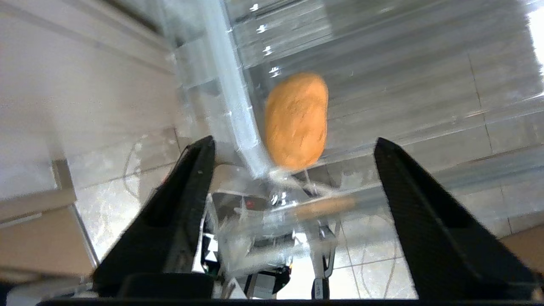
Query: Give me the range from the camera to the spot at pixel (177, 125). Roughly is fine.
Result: Seen from the camera, the spot at pixel (177, 125) lies at a depth of 121 centimetres.
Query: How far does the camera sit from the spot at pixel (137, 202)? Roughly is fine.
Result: From the lens, the spot at pixel (137, 202) is about 136 centimetres away.
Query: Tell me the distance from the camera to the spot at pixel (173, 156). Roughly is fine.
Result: In camera coordinates, the spot at pixel (173, 156) has a depth of 126 centimetres.
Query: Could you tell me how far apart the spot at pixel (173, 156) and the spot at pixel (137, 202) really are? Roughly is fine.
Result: From the spot at pixel (173, 156) to the spot at pixel (137, 202) it is 34 centimetres.
